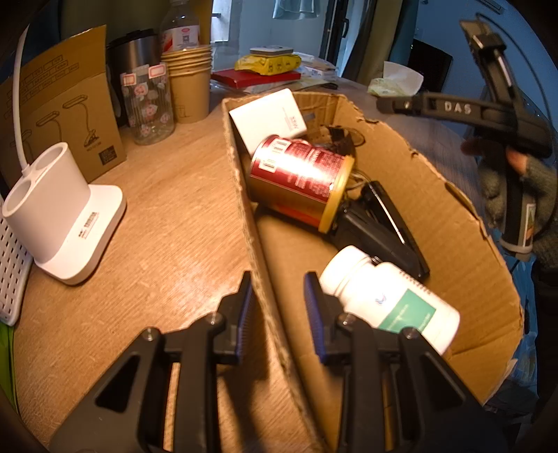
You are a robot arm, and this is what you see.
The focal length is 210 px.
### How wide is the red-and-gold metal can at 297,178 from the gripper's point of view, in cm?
6.0 cm.

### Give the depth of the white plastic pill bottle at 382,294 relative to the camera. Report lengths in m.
0.086 m.

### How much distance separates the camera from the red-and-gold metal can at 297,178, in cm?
12.4 cm.

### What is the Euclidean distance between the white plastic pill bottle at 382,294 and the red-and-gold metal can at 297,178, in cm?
7.9 cm.

